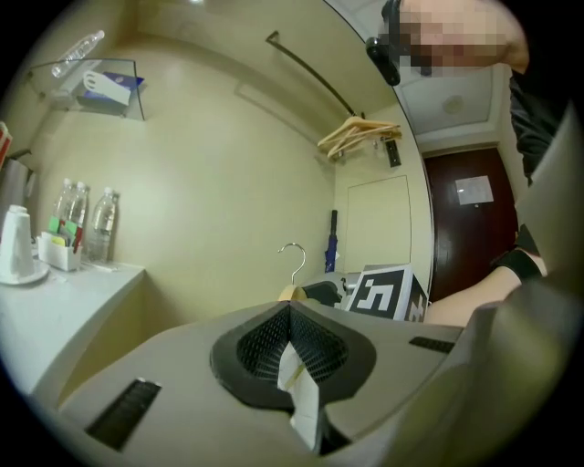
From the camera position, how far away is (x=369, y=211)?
2.436 ft

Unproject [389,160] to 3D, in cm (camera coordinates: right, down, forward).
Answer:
(58.0, -42.0, 66.1)

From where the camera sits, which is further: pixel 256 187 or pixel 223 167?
pixel 256 187

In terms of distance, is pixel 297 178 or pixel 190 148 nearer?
pixel 190 148

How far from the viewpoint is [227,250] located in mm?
479

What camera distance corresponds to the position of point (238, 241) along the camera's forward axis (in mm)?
507

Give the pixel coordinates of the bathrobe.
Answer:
(297, 378)

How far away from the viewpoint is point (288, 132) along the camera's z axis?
0.69m

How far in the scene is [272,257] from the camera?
59.9cm

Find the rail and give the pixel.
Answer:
(310,68)

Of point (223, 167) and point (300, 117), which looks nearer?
point (223, 167)

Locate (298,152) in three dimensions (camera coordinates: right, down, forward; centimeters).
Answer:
(4.5, -45.0, 72.8)

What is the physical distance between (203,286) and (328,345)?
0.50 m

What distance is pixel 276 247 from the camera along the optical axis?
617 mm

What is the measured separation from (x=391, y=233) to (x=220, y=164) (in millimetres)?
859

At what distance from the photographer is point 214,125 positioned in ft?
1.44

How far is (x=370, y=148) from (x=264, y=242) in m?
0.91

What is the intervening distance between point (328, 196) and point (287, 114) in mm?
578

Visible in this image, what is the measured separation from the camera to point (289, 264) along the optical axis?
660 millimetres
